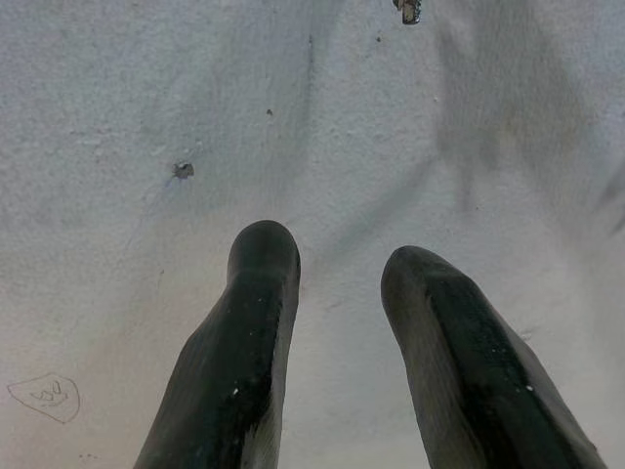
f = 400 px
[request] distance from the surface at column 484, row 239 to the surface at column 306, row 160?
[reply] About 11.4 cm
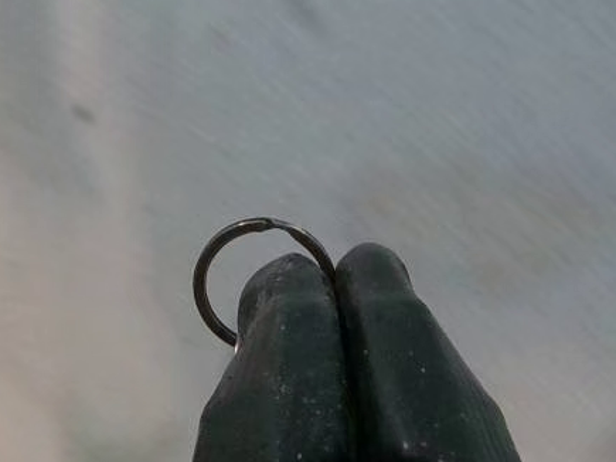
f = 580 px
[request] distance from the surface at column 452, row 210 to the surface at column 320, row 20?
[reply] About 6.2 cm
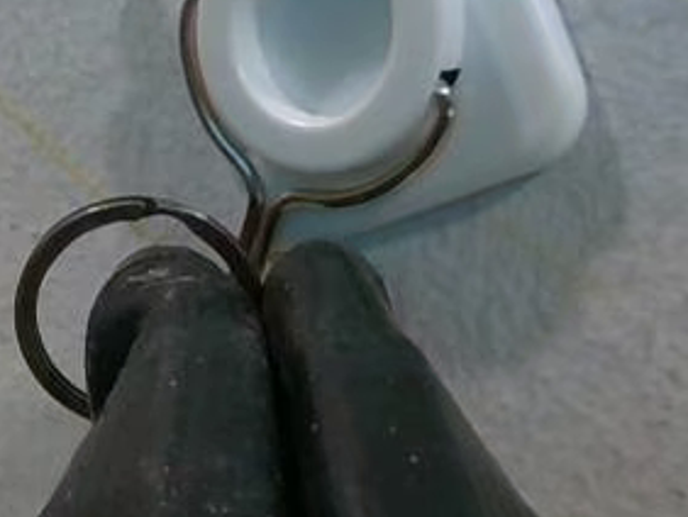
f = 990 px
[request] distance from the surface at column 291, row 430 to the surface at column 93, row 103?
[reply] About 6.1 cm
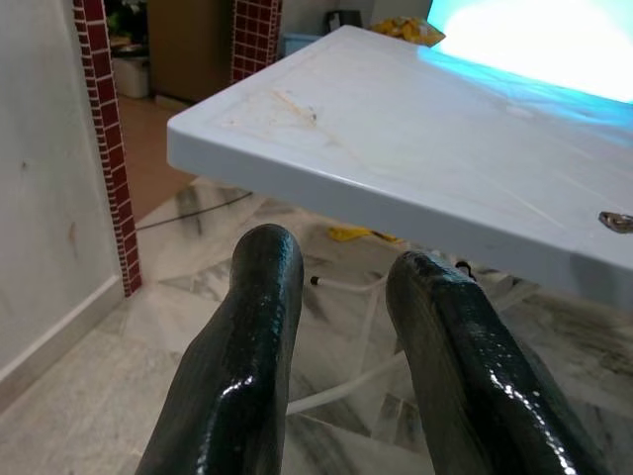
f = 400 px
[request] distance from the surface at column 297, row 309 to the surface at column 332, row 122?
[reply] About 40.1 cm
